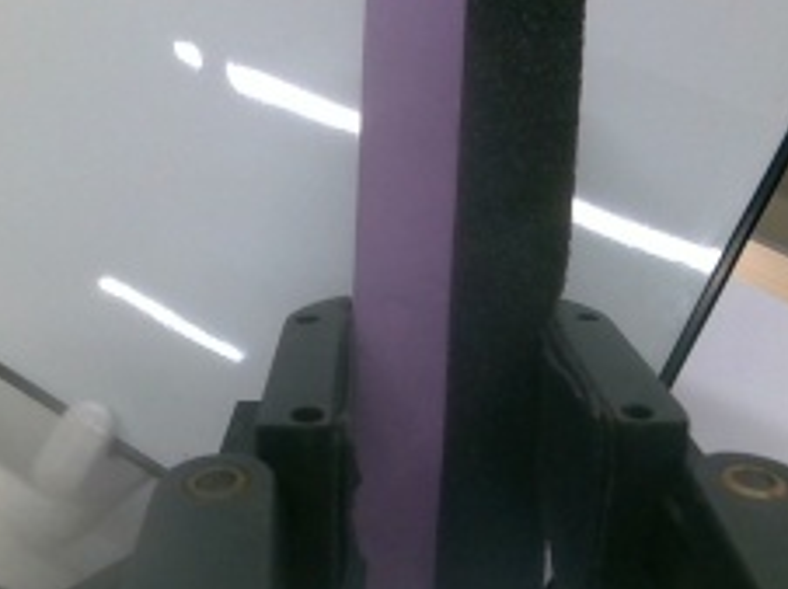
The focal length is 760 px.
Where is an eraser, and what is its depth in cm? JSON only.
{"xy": [472, 245], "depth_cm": 12.0}
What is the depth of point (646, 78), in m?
0.161
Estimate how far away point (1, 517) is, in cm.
18.1
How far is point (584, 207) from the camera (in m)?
0.160
